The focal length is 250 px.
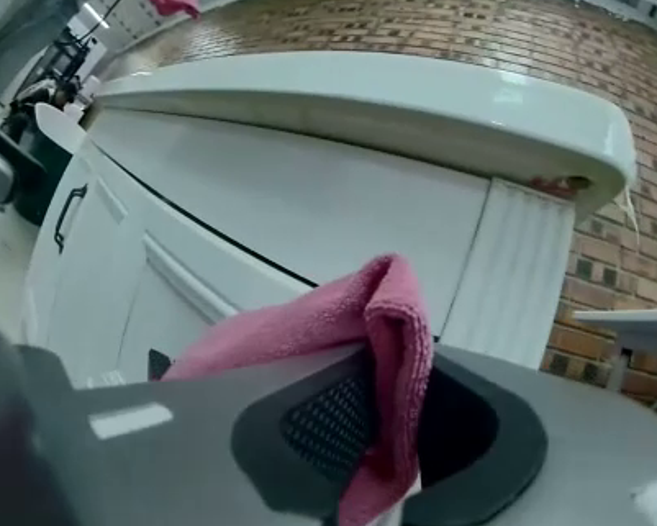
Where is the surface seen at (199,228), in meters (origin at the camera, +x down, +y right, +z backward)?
(-0.024, -0.101, -0.190)

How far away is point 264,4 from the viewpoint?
141.1cm

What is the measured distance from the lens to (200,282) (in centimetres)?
17.6

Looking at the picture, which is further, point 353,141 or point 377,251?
point 353,141

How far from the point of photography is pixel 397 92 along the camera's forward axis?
10.5 centimetres

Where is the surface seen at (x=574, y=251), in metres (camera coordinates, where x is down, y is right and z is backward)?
(-0.003, 0.598, -0.425)

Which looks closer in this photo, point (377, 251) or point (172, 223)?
point (377, 251)

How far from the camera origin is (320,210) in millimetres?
152

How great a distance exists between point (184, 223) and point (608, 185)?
28.2 centimetres

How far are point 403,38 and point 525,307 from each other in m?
1.194

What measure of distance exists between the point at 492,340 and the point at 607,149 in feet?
0.340

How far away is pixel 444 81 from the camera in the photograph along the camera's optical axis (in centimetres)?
9.6

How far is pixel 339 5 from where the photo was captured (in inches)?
39.68

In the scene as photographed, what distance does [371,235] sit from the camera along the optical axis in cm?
13.5

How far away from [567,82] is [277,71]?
1012 millimetres

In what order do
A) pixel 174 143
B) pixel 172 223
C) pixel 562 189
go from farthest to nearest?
pixel 174 143, pixel 172 223, pixel 562 189

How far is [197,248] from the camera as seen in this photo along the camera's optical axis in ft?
0.607
